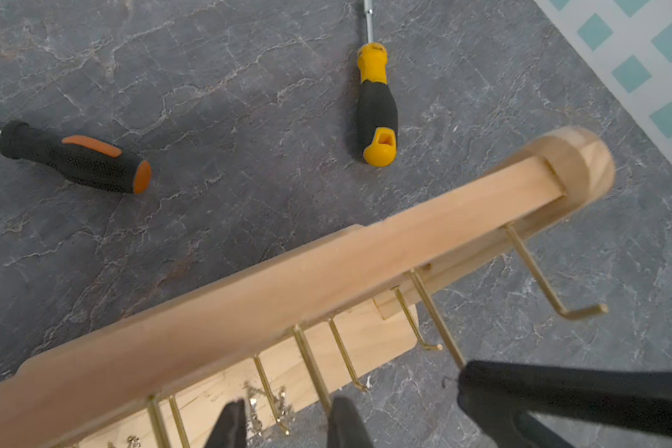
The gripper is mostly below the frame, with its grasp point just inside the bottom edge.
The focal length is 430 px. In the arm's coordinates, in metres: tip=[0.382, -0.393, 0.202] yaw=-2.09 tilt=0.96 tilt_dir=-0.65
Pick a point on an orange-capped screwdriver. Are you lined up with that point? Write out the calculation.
Orange-capped screwdriver: pixel (71, 157)
Spot straight below the gripper: (232, 430)
Offset right in the image ≈ -0.114 m
Offset up in the image ≈ 0.147 m
Image right, in the arm's axes = (cos(yaw), sin(yaw)) = (cos(-2.09), sin(-2.09)) = (-0.496, -0.868)
Image up, in the arm's axes = (-sin(yaw), cos(yaw)) = (0.868, -0.496)
Move = offset right × image right + offset up × image up = -0.114 × (-0.496, -0.868) + 0.147 × (0.868, -0.496) = (0.184, 0.026) m
Goal = tip + move = (0.382, -0.393) + (0.184, 0.026) = (0.566, -0.367) m
Distance to move = √(0.184² + 0.026²) = 0.186 m
Lined up (within 0.02 m)? 0.186 ≥ 0.02, so no
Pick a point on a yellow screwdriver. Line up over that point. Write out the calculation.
Yellow screwdriver: pixel (376, 103)
Spot straight below the gripper: (232, 430)
Offset right in the image ≈ 0.104 m
Offset up in the image ≈ 0.219 m
Image right, in the arm's axes = (cos(yaw), sin(yaw)) = (cos(-2.09), sin(-2.09)) = (-0.496, -0.868)
Image up, in the arm's axes = (-sin(yaw), cos(yaw)) = (0.868, -0.496)
Move = offset right × image right + offset up × image up = 0.104 × (-0.496, -0.868) + 0.219 × (0.868, -0.496) = (0.139, -0.199) m
Goal = tip + move = (0.382, -0.393) + (0.139, -0.199) = (0.521, -0.592) m
Distance to move = √(0.139² + (-0.199)²) = 0.243 m
Already lined up (within 0.02 m)? 0.243 ≥ 0.02, so no
